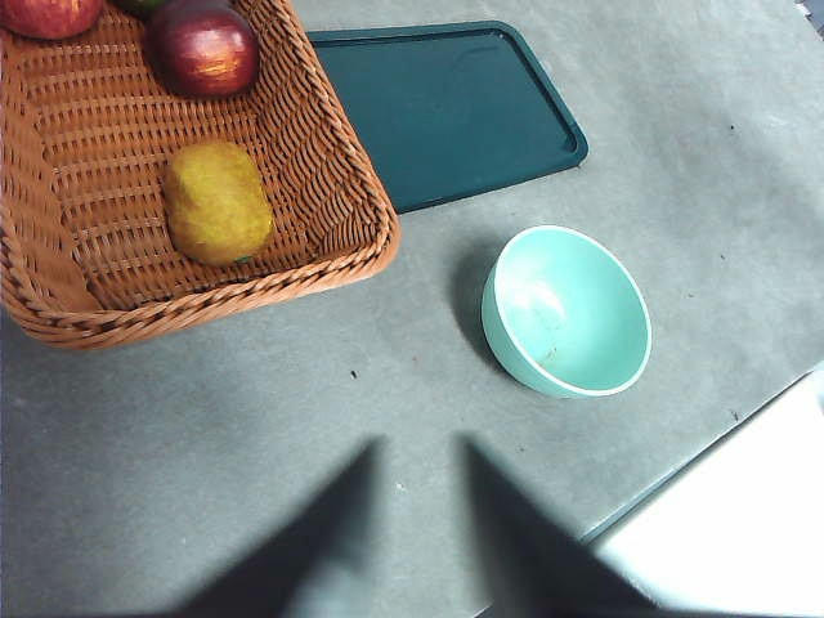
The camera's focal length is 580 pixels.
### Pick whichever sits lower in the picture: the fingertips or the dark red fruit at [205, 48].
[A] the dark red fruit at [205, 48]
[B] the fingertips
[B]

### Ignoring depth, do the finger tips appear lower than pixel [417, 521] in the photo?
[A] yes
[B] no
[B]

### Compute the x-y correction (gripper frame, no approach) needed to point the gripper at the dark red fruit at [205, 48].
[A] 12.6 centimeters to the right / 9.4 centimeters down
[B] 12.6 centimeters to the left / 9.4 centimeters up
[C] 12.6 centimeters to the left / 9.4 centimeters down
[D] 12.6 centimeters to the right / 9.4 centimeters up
[B]

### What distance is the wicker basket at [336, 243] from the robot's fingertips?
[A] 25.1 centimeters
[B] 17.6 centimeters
[A]

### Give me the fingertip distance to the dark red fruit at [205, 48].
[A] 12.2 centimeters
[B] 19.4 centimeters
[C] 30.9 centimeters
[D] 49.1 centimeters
[C]

